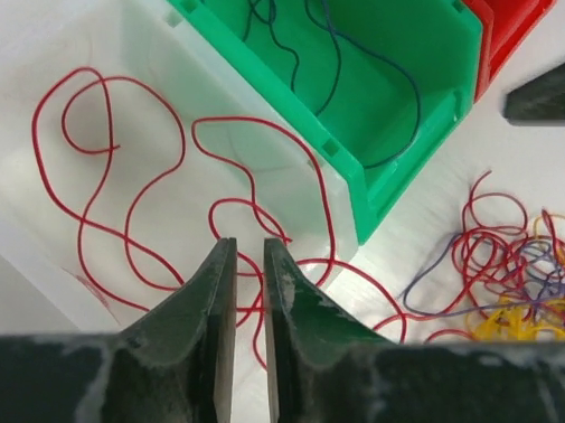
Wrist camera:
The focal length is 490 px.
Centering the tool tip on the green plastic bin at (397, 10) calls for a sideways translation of 8 centimetres right.
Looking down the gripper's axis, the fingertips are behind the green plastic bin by 17 centimetres.
